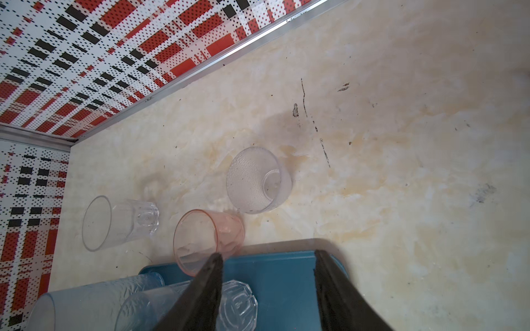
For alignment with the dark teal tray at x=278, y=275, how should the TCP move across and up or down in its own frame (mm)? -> right by 15, then down by 155
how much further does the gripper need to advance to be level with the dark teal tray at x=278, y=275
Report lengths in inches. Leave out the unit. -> 4.0
